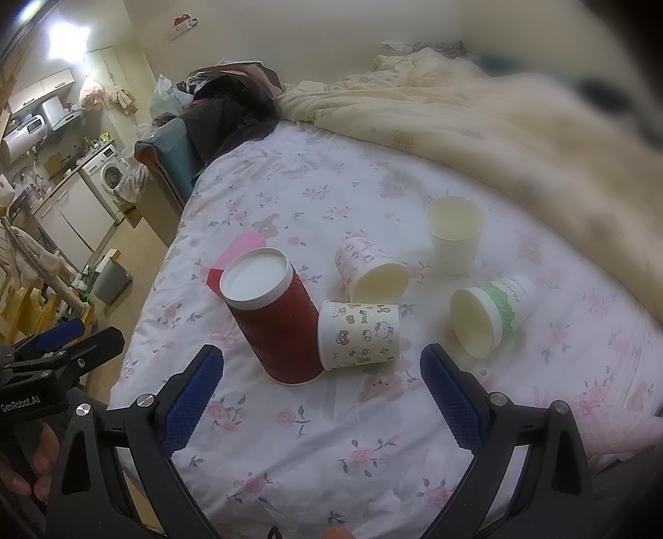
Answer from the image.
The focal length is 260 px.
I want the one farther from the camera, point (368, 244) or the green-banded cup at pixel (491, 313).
Point (368, 244)
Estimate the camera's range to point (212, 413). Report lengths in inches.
9.3 in
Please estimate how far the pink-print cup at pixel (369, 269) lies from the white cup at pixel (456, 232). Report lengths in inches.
5.0 in
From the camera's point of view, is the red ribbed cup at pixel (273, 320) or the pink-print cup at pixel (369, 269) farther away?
The pink-print cup
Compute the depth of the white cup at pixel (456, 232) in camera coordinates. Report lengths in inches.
10.8 in
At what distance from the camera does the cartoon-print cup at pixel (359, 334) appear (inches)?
8.5 in
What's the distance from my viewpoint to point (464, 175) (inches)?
15.7 in
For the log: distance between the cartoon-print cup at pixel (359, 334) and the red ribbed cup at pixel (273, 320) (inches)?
3.0 in
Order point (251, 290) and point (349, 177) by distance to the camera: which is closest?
Point (251, 290)
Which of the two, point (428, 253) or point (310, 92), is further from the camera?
Point (310, 92)
